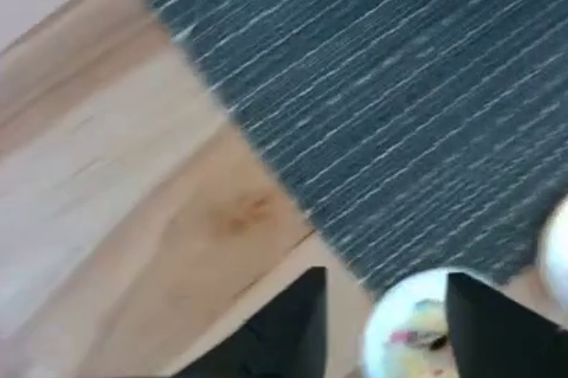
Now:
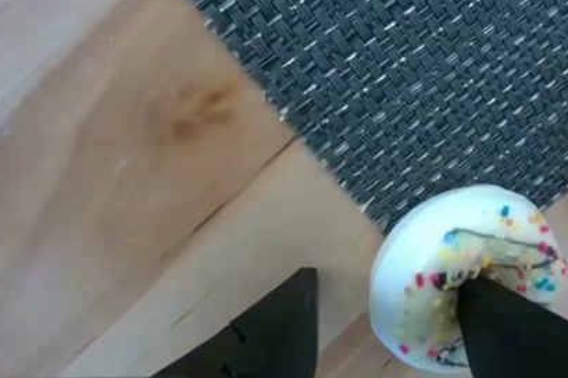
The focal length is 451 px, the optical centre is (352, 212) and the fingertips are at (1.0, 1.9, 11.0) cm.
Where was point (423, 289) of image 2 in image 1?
[400, 344]
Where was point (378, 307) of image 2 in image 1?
[367, 359]
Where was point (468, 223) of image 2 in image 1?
[436, 295]
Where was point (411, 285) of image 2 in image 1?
[391, 341]
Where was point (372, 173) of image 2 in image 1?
[368, 257]
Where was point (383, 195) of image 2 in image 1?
[376, 273]
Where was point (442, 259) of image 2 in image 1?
[414, 321]
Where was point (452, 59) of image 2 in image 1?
[427, 177]
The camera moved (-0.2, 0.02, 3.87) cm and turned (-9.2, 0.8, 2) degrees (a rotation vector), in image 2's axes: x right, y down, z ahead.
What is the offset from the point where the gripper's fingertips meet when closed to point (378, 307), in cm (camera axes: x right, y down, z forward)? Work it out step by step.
Match in image 1: (367, 359)
Lens distortion: small
Without the rotation = (367, 359) rotated by (9.2, -0.8, -2) degrees = (364, 282)
Parallax in y = 282 - 307 = -25 px
Pixels from centre = 282 - 212 = 70 px
Depth = (focal length · move down - pixels from centre · move ahead) / parallax = (451 · 0.02 - 70 · 3.87) / (-25) = (9.02 - 270.9) / (-25) = -261.88 / (-25) = 10.5 cm
Right of the camera = (x - centre x) · depth / focal length = (378 - 352) · 10.5 / 451 = 0.6 cm
Down from the camera = (y - centre y) · depth / focal length = (307 - 212) · 10.5 / 451 = 2.2 cm
Offset = (right, down, depth) - fingertips = (0.6, 2.2, 10.5) - (1.0, 1.9, 11.0) = (-0.4, 0.3, -0.5) cm
Between the fingers? yes
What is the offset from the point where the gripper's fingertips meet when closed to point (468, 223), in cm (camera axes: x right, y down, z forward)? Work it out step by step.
Match in image 1: (436, 295)
Lens distortion: small
Without the rotation = (436, 295) rotated by (9.2, -0.8, -2) degrees = (430, 219)
Parallax in x = 430 - 468 = -38 px
Pixels from centre = 430 - 352 = 78 px
Depth = (focal length · move right - pixels from centre · move ahead) / parallax = (451 · (-0.2) - 78 · 3.87) / (-38) = (-90.2 - 301.86) / (-38) = -392.06 / (-38) = 10.3 cm
Right of the camera = (x - centre x) · depth / focal length = (468 - 352) · 10.3 / 451 = 2.6 cm
Down from the camera = (y - centre y) · depth / focal length = (223 - 212) · 10.3 / 451 = 0.3 cm
Offset = (right, down, depth) - fingertips = (2.6, 0.3, 10.3) - (1.0, 1.9, 11.0) = (1.6, -1.6, -0.7) cm
Between the fingers? maybe
